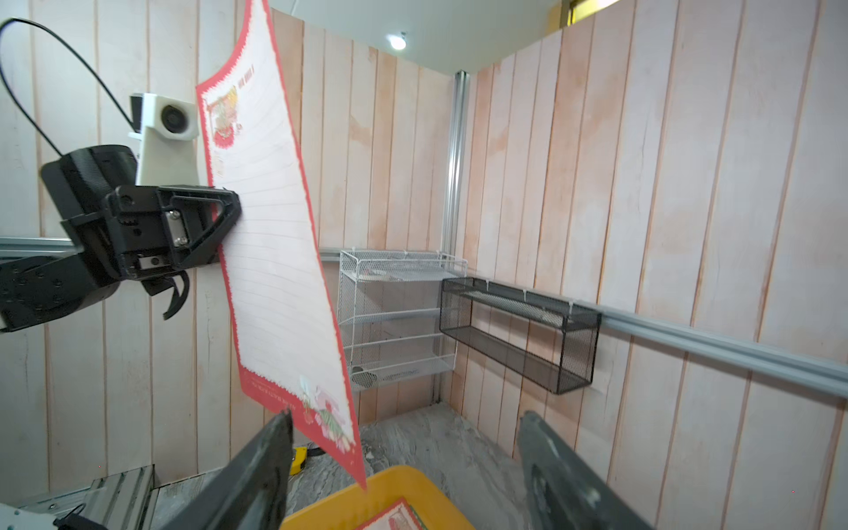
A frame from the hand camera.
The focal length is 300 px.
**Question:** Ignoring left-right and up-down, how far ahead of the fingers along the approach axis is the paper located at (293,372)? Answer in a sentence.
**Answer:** The approach-axis offset between the TCP and the paper located at (293,372) is 0.098 m.

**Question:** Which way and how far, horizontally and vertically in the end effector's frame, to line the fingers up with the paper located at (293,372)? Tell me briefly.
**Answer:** You'd move 0.085 m to the left and 0.078 m down.

